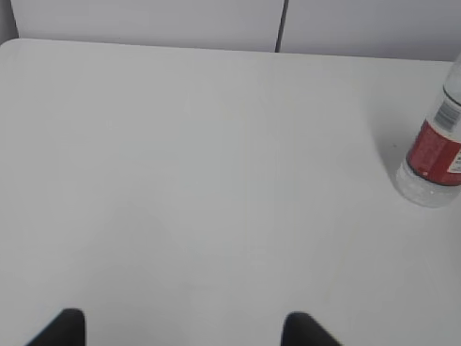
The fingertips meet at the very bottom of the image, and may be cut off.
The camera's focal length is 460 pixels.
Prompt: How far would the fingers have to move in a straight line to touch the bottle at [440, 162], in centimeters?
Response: around 34.7 cm

